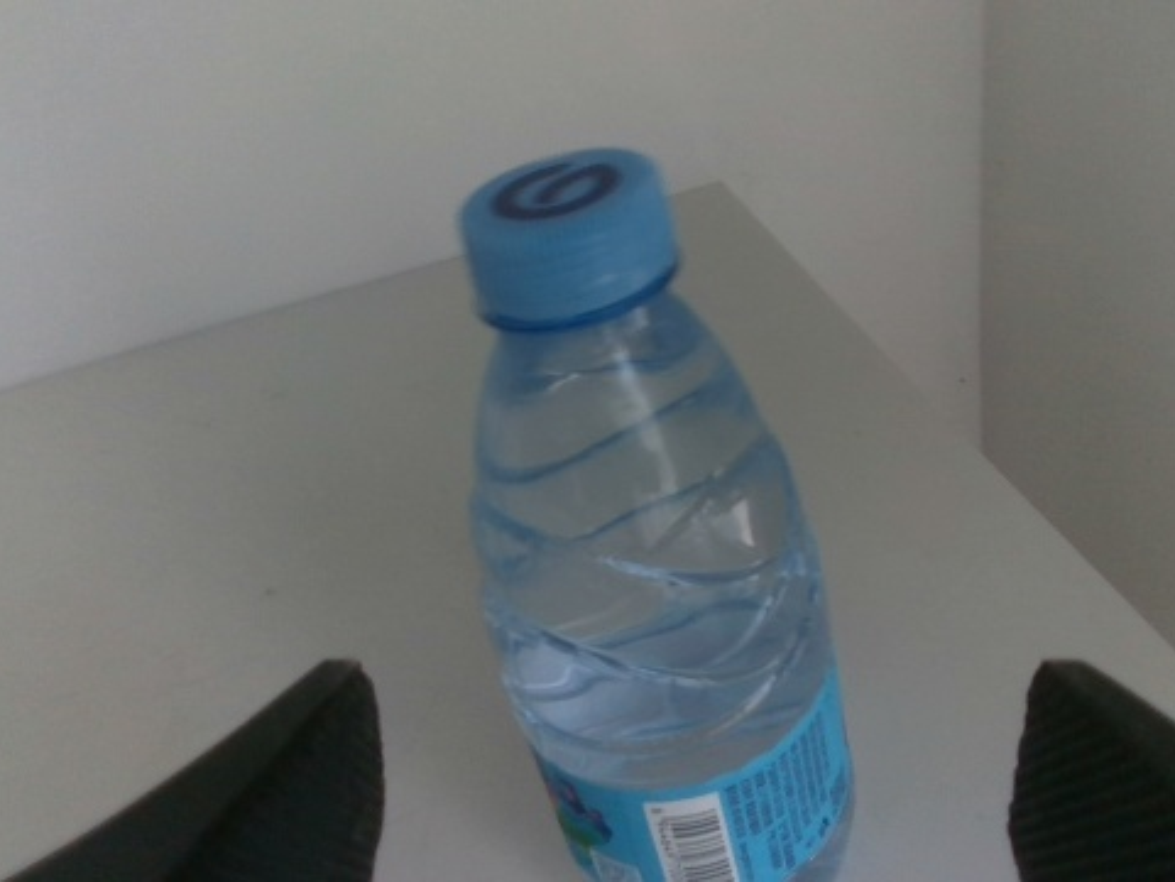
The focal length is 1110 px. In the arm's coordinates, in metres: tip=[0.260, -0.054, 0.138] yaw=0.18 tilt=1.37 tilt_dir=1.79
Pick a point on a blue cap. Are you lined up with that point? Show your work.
Blue cap: pixel (569, 229)
Going straight down, the gripper lands: below the image
Error right in the image ≈ -0.010 m
Error up in the image ≈ 0.062 m
Image right, in the arm's axes = (cos(yaw), sin(yaw)) = (cos(0.18), sin(0.18)) = (0.984, 0.179)
Image up, in the arm's axes = (-sin(yaw), cos(yaw)) = (-0.179, 0.984)
Move = error right × image right + error up × image up = -0.010 × (0.984, 0.179) + 0.062 × (-0.179, 0.984) = (-0.021, 0.059) m
Goal = tip + move = (0.260, -0.054) + (-0.021, 0.059) = (0.239, 0.005) m
Length of the move = √((-0.021)² + 0.059²) = 0.063 m
Lined up (within 0.02 m)? 0.063 ≥ 0.02, so no
